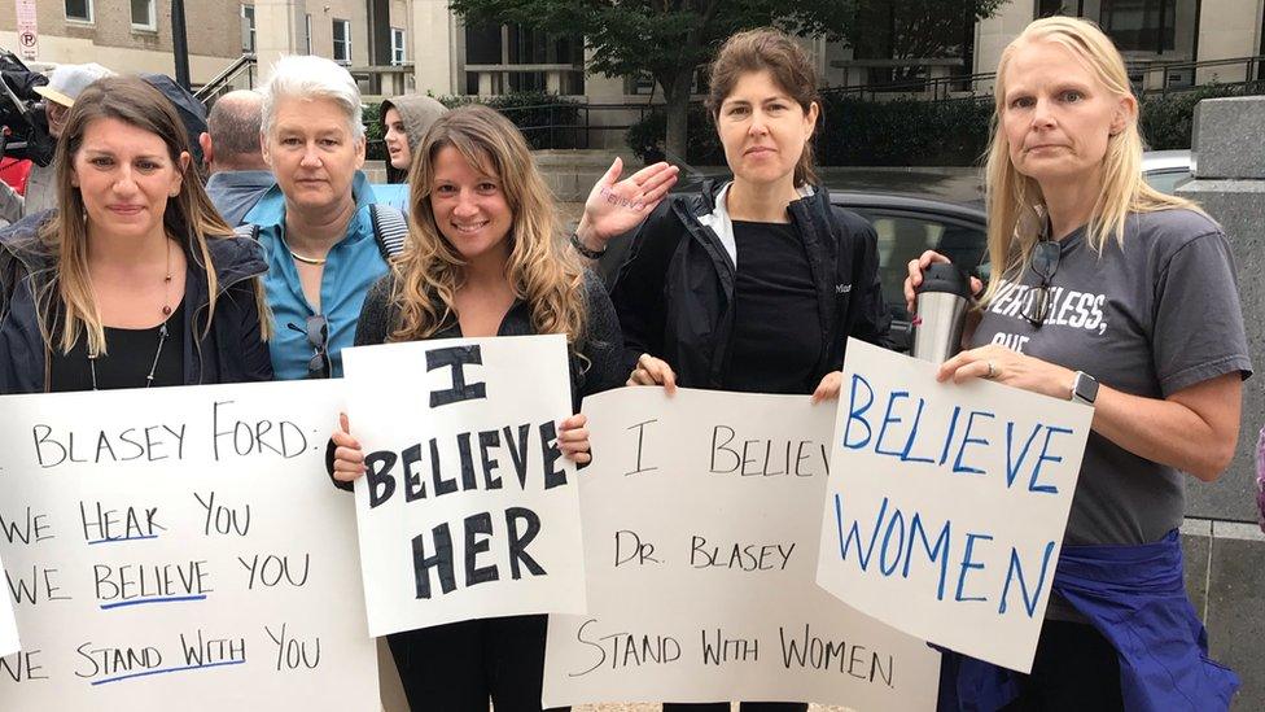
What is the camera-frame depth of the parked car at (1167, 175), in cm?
618.0
